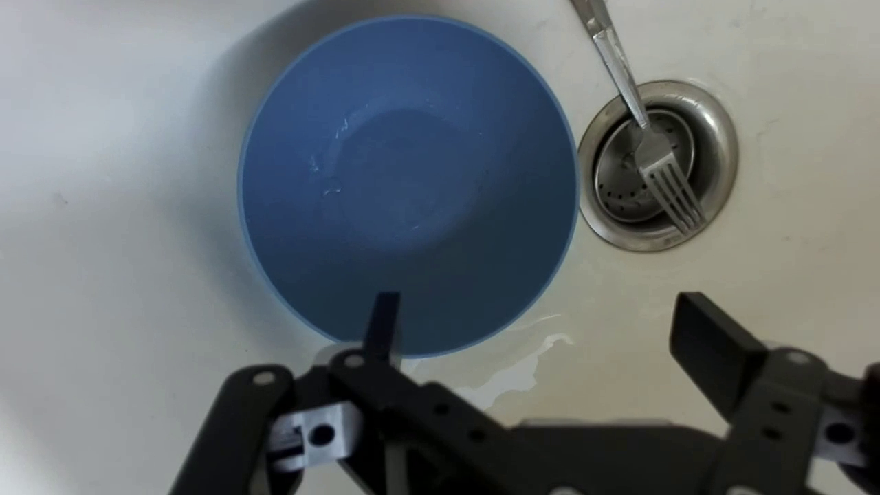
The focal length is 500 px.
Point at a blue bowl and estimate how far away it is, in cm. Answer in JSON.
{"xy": [412, 171], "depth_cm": 32.4}
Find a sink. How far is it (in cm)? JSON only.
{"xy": [104, 309], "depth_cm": 33.0}
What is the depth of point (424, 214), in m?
0.332
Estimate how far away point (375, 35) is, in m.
0.243
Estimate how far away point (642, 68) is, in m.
0.320
